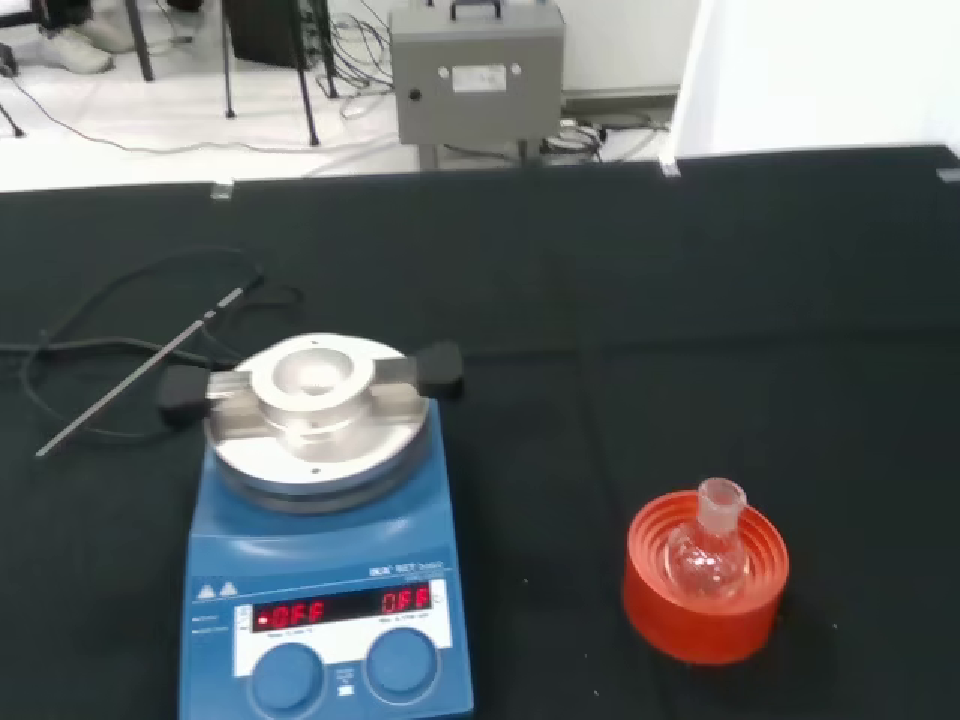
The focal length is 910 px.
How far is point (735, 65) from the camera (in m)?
1.97
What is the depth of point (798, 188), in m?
0.99
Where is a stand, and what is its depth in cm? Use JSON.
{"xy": [702, 636], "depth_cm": 53.2}
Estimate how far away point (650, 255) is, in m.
0.89
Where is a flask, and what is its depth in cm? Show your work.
Position in the image: (707, 548)
Edges: (705, 480), (705, 599)
Size in pixels = 599 - 480 = 119 px
Real size ~ 7.2 cm
Depth = focal length * real size / size in pixels = 910 * 7.2 / 119 = 55.1 cm
